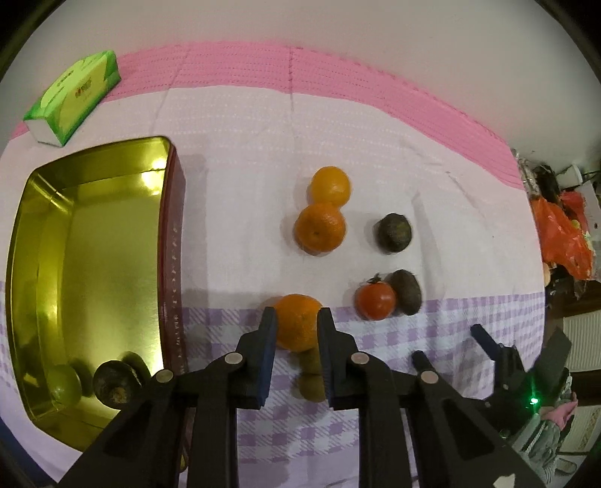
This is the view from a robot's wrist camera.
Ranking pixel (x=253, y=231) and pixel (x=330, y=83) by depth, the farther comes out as pixel (x=330, y=83).
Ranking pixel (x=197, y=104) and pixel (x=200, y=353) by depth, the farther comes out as pixel (x=197, y=104).
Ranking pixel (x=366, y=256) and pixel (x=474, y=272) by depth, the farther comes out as pixel (x=474, y=272).
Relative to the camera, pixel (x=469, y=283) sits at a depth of 23.1 centimetres.
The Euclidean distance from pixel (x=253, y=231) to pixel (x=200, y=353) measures 10.3 centimetres.
